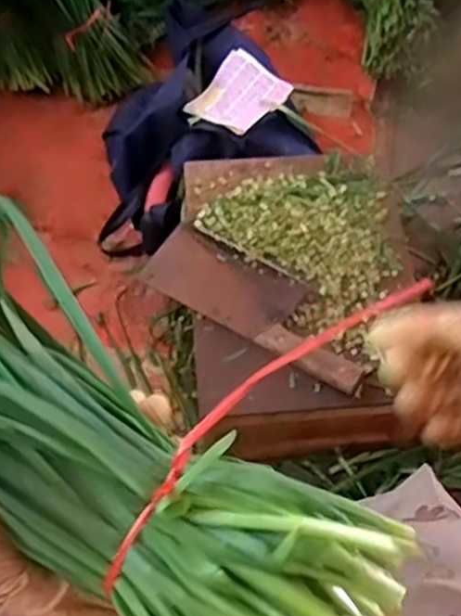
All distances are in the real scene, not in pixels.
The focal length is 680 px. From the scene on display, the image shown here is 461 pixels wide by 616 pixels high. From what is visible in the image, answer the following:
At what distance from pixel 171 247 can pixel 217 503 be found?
588 mm

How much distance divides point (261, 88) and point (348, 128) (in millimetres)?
237

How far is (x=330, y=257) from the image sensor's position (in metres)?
0.819

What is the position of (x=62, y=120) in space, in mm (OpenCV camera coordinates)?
(-270, -300, 1164)

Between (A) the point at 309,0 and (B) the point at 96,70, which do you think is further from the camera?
(A) the point at 309,0

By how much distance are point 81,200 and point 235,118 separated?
10.99 inches

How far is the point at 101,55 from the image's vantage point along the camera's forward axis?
3.697ft

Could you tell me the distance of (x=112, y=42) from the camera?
1128 mm

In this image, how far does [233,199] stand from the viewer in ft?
2.849

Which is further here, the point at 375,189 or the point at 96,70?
the point at 96,70

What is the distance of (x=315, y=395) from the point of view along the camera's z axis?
72.2cm

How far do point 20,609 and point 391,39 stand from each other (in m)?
1.044

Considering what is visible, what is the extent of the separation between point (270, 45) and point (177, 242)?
57.3 cm

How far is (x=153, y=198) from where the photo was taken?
0.964 meters

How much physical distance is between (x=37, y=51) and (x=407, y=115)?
603 mm

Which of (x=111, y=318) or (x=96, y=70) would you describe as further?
(x=96, y=70)

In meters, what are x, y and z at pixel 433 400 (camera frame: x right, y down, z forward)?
(0.115, 0.052, 0.379)

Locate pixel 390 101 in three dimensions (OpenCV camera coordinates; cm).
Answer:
(26.4, -33.5, 115.2)

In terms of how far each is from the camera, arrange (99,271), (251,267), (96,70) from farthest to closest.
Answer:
(96,70) → (99,271) → (251,267)

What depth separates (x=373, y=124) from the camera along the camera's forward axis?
44.57 inches

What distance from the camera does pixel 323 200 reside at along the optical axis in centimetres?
85.6

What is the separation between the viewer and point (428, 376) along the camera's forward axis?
14.84 inches

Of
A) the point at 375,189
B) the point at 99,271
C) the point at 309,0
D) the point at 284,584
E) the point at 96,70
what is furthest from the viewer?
the point at 309,0
